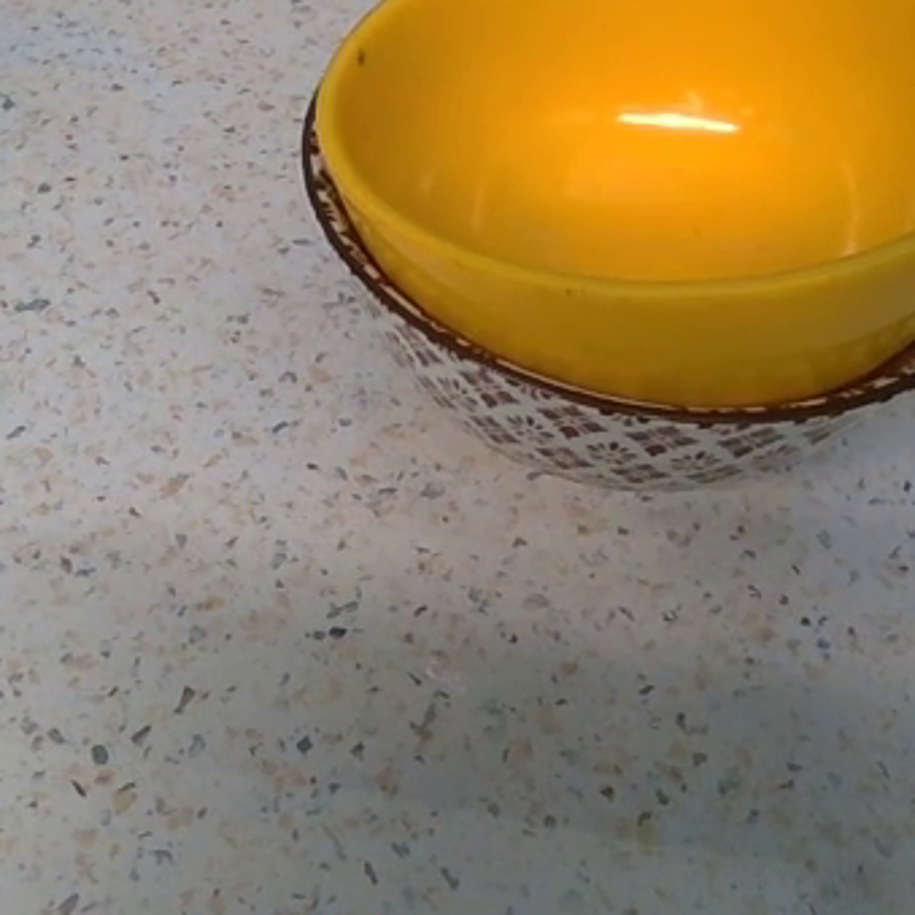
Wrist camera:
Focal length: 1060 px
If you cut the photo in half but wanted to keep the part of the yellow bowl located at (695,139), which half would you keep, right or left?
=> right
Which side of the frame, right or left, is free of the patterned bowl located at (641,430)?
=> left
